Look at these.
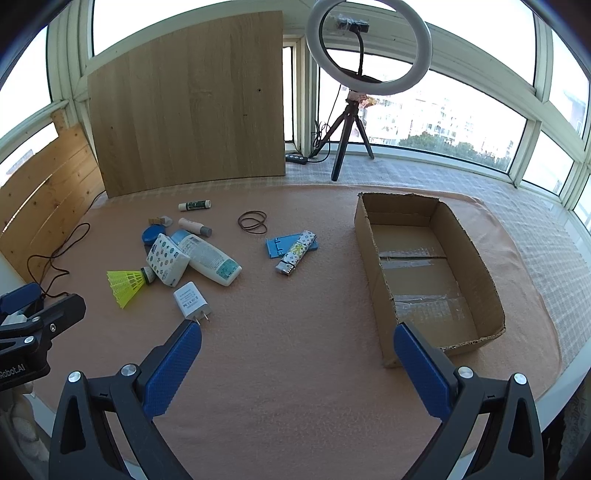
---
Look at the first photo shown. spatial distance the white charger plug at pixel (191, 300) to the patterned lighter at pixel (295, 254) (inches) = 6.3
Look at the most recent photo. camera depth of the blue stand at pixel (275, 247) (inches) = 14.0
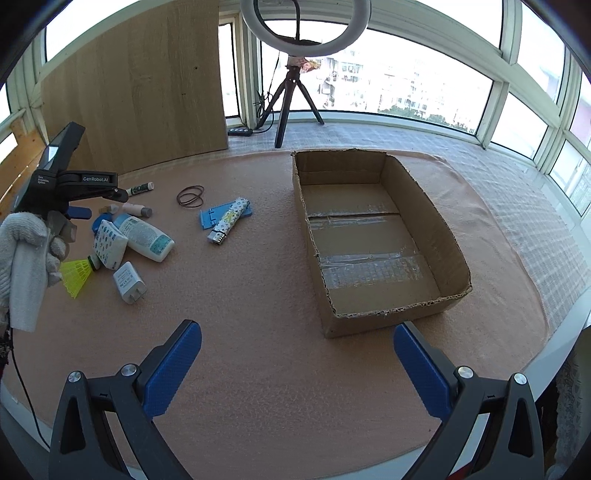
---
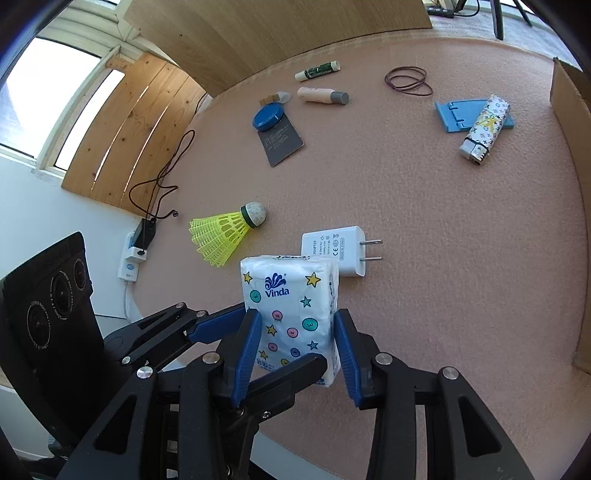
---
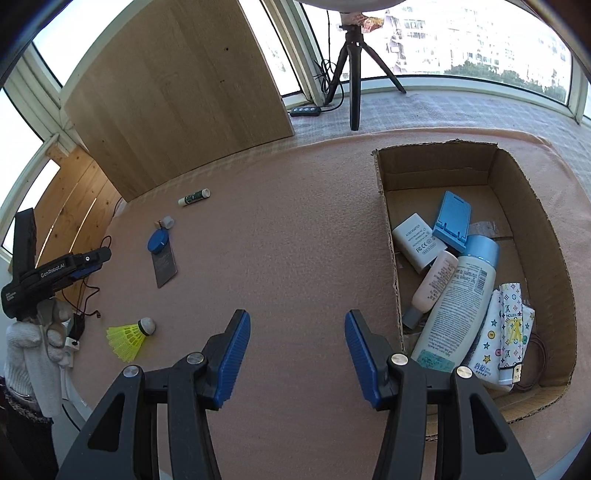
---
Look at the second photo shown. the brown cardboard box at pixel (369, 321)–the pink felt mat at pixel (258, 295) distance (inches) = 4.9
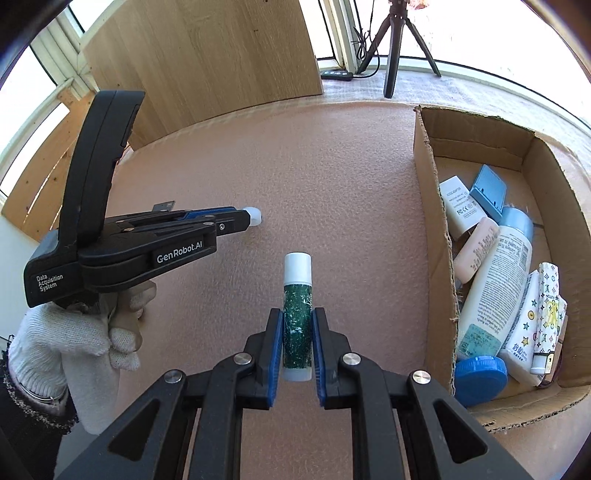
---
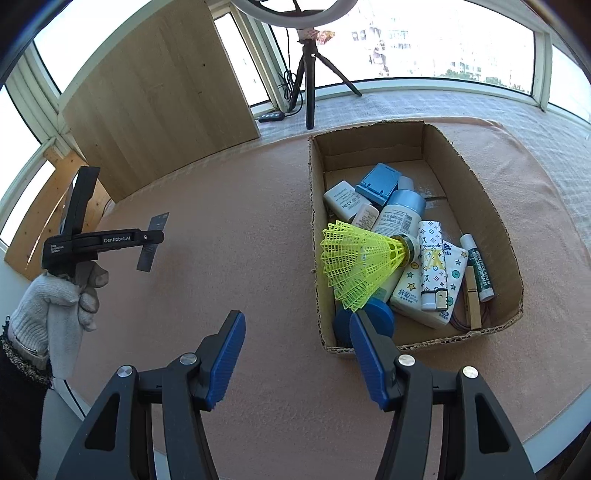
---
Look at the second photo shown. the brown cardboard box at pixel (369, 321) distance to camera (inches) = 7.4
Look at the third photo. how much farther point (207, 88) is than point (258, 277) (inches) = 13.0
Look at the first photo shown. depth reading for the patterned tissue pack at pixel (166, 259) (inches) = 11.6
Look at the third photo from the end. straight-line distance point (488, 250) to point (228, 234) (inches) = 12.5
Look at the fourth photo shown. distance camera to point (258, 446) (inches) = 6.6
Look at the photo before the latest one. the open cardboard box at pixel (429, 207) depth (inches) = 6.2
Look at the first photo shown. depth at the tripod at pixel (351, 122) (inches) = 17.6
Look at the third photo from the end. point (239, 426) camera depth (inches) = 7.3
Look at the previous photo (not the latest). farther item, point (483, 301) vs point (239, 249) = point (239, 249)
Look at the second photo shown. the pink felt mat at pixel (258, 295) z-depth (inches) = 9.9
